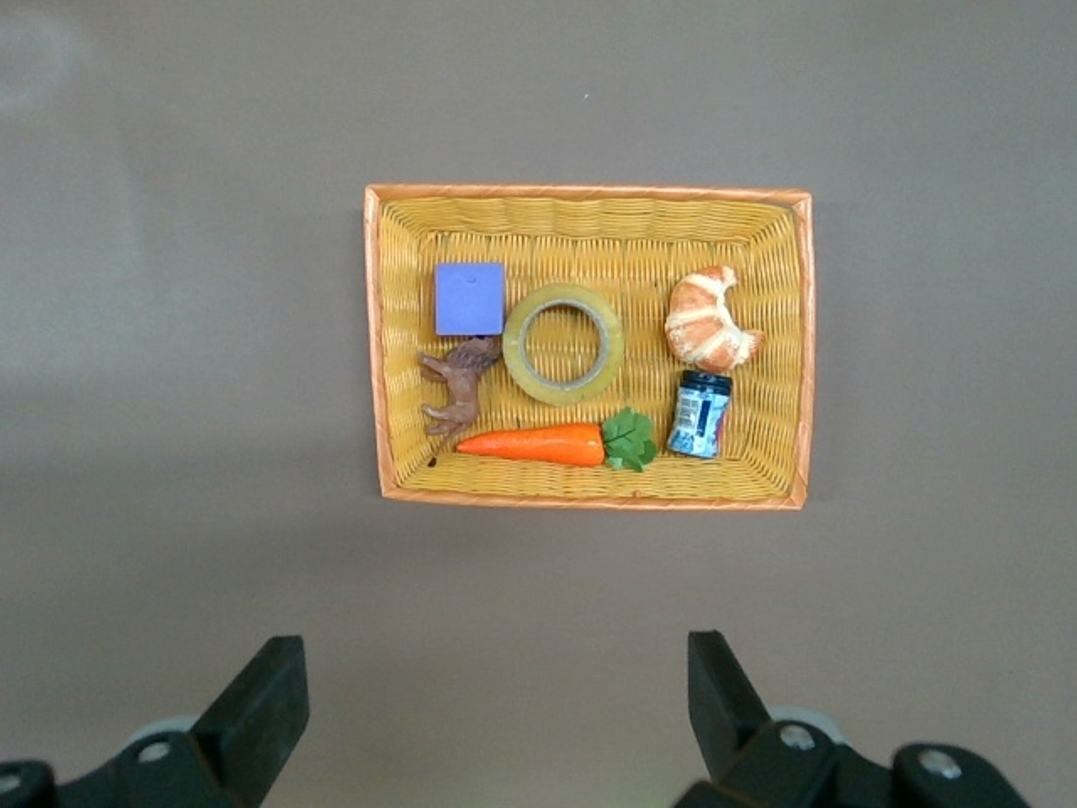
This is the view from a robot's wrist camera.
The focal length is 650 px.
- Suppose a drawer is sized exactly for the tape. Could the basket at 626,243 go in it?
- no
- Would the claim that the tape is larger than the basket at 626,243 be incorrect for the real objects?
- yes
